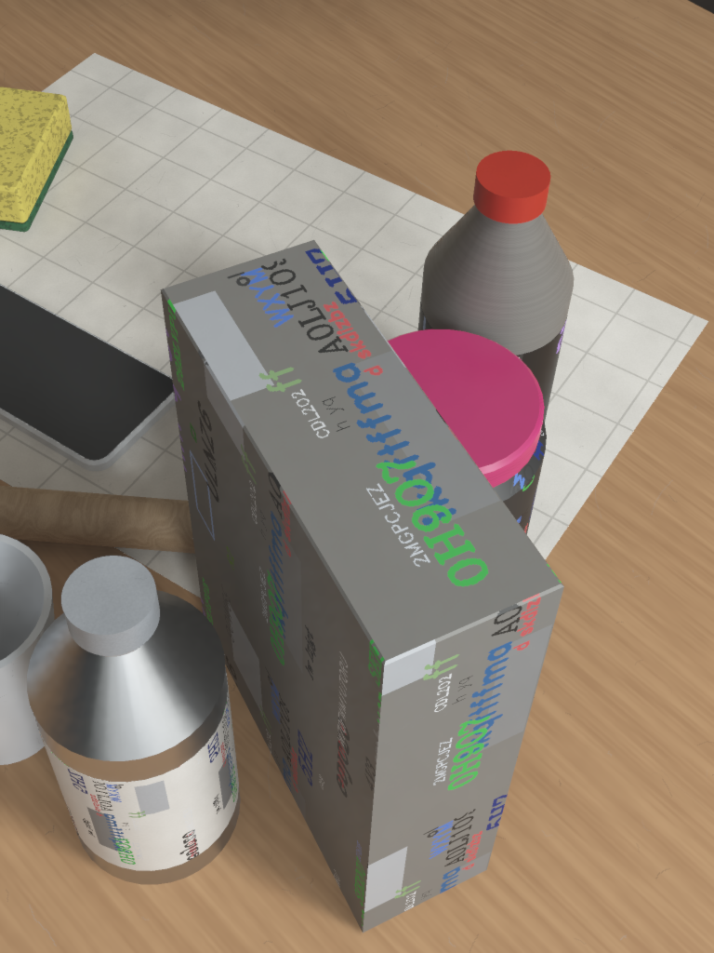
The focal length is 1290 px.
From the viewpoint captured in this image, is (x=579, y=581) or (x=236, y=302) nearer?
(x=236, y=302)

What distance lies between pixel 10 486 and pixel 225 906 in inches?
9.45

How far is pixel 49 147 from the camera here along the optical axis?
2.514 feet

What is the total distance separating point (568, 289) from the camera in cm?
55.1

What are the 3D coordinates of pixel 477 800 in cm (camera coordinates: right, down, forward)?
(4.2, 11.4, 45.5)

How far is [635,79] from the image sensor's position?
0.86 m

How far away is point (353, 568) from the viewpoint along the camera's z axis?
0.36m

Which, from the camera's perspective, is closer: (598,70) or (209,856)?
(209,856)

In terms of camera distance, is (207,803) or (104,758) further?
(207,803)

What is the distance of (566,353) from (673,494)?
0.346 feet

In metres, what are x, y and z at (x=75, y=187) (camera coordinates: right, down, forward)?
(-0.170, -0.174, 0.778)

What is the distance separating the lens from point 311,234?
2.484 ft

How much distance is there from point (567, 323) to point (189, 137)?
273mm

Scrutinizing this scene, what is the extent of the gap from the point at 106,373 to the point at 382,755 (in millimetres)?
349

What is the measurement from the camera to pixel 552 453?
0.66m

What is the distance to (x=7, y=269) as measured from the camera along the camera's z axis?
0.73m

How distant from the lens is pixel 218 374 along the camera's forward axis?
0.40m

